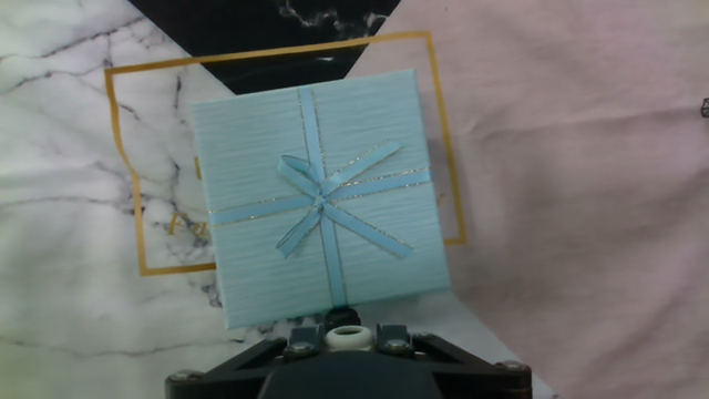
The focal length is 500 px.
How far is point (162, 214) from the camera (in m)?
0.393
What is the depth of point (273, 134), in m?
0.341
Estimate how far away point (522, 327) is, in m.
0.409
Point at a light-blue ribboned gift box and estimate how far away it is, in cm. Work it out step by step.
Pixel: (314, 150)
Opposite edges: (210, 216), (432, 179)
Size in pixels = √((432 - 210)² + (216 - 179)²) = 225 px
Actual size ≈ 15.4 cm
Distance = focal length × actual size / size in pixels = 500 × 15.4 / 225 = 34.2 cm
